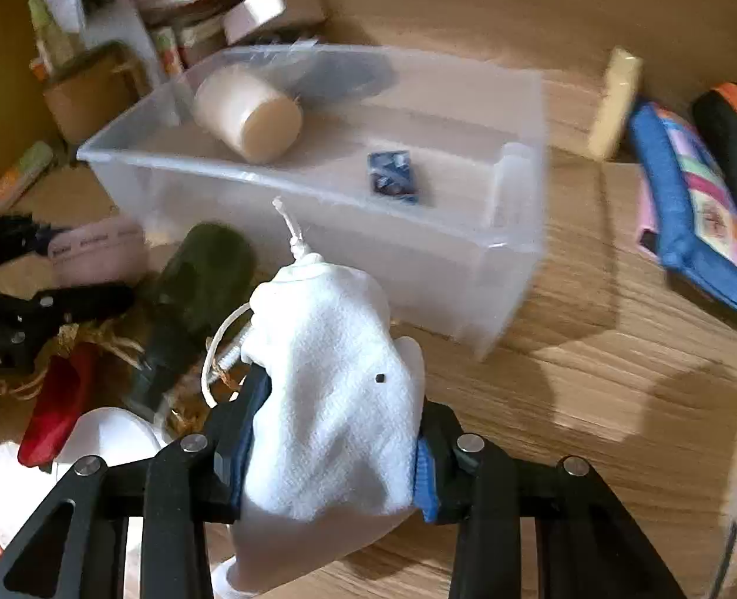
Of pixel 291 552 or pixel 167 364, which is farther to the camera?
pixel 167 364

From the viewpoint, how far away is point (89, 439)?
10.8 cm

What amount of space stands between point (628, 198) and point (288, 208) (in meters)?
0.27

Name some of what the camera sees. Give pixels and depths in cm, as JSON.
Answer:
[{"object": "white pouch", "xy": [335, 412], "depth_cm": 8.3}]

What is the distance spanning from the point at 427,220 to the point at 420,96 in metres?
0.16

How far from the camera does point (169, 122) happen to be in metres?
0.22

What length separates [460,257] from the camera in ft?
0.38

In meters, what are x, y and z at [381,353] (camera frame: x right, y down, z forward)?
(0.003, 0.014, 0.093)

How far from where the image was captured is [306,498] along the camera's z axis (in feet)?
0.23

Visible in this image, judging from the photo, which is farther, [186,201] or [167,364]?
[186,201]

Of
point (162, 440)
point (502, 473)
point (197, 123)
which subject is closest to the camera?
point (502, 473)

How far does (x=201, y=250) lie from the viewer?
15.5 cm

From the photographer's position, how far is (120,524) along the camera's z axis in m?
0.06

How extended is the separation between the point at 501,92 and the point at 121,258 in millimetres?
241

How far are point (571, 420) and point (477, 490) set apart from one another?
0.11 metres

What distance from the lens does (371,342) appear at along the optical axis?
95 mm

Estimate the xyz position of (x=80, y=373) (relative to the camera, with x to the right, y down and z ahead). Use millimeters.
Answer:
(-147, 41, 141)

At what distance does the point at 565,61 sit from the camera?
0.24 metres
